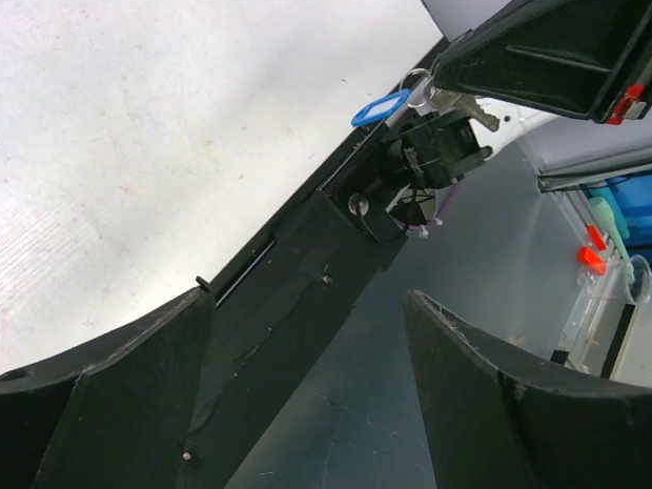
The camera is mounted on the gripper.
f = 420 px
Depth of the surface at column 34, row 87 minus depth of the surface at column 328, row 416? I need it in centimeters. about -12.1 cm
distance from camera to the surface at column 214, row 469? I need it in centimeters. about 42.0 cm
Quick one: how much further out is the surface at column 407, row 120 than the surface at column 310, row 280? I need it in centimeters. about 7.5 cm
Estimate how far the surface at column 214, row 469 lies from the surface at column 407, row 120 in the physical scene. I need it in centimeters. about 48.7 cm
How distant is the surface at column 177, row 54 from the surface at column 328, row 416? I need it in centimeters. about 44.6 cm
